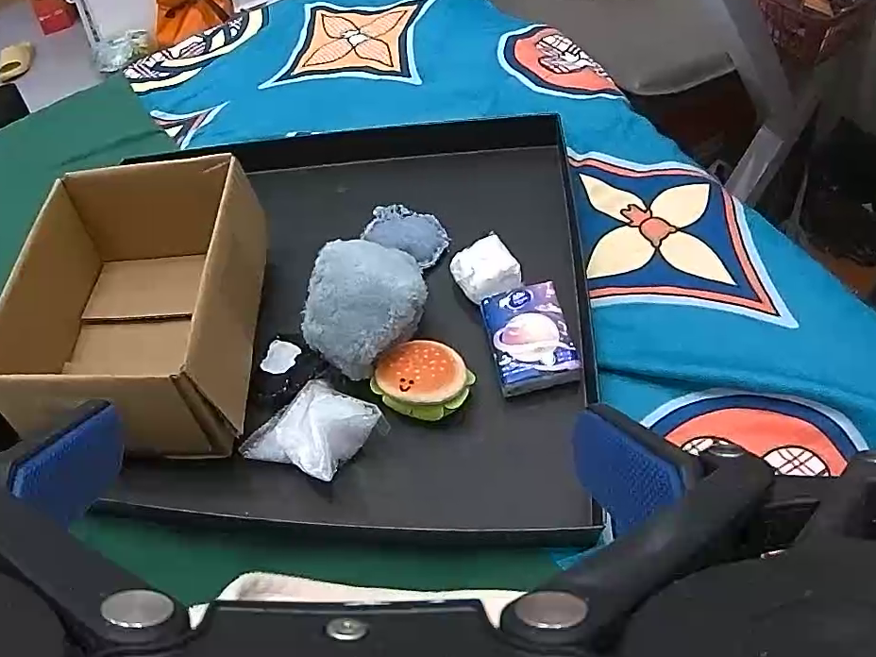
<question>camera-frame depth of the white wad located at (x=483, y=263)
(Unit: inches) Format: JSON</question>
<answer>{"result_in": 18.6}</answer>
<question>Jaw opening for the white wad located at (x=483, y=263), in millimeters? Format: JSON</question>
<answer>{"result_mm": 44}</answer>
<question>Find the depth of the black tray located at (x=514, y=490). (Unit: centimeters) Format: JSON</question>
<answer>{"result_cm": 38.0}</answer>
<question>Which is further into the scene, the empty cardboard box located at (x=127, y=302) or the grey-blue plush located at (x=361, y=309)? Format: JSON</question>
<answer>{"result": "empty cardboard box"}</answer>
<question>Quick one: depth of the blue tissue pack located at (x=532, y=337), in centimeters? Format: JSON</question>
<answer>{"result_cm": 43.0}</answer>
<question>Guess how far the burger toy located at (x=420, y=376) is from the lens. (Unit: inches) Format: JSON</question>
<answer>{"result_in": 16.4}</answer>
